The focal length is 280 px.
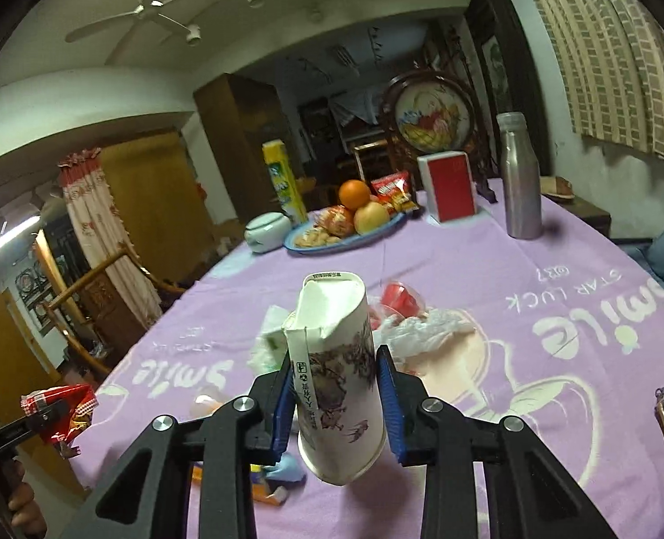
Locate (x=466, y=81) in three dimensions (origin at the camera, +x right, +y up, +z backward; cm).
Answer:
(121.8, 177.0, -188.3)

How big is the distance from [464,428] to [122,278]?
6.934 feet

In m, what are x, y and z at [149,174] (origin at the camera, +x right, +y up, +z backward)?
(-1.546, 0.821, -1.865)

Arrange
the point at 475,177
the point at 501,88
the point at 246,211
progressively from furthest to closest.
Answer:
the point at 246,211 > the point at 501,88 > the point at 475,177

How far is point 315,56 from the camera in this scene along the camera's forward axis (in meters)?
2.928

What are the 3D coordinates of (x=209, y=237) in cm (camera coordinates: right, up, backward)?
(-121.8, 32.5, -255.5)

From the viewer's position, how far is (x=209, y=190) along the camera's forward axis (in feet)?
8.208

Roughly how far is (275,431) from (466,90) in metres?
0.738

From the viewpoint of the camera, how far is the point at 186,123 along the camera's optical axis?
7.173 ft

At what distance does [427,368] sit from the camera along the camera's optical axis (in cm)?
23.7

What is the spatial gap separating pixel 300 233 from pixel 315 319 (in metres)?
0.652

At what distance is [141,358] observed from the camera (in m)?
0.410

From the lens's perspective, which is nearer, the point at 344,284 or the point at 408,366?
the point at 344,284

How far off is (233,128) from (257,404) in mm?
2641

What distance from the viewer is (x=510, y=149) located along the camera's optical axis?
13.58 inches

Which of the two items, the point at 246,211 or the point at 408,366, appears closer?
the point at 408,366

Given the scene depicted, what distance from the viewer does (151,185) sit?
1.886 m

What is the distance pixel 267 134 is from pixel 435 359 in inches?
116.60

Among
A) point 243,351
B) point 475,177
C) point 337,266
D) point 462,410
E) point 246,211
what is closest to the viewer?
point 462,410

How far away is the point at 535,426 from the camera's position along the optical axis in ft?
0.455

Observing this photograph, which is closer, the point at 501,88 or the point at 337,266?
the point at 337,266

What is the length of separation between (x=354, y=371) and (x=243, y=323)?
35.7 centimetres

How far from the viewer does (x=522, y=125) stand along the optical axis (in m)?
0.311
